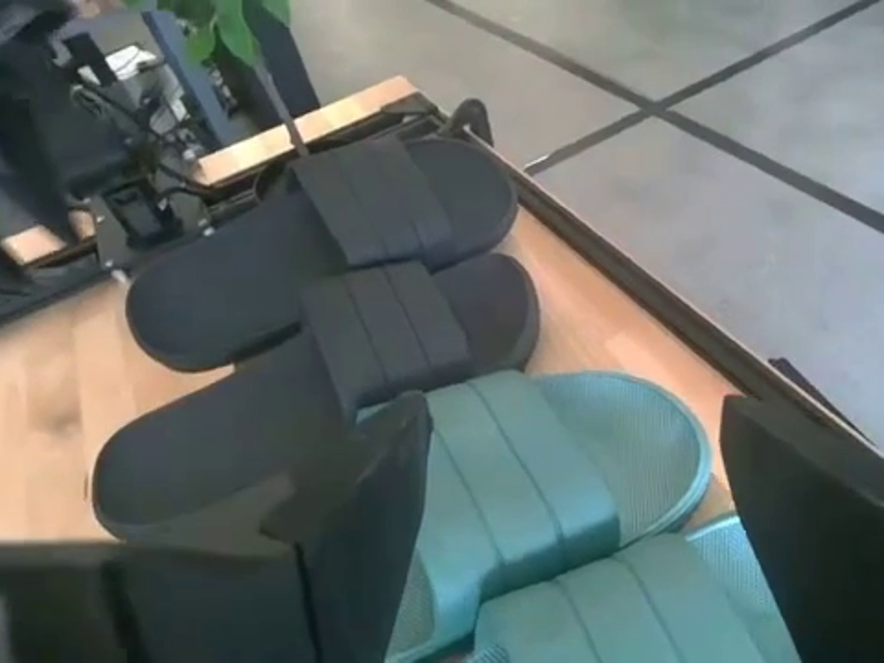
[request] Tell me the end-effector-frame translation to the green slide at pixel (544, 461). (Unit: centimeters)
[reply] Left: 0.3 cm, down: 7.1 cm, forward: 10.1 cm
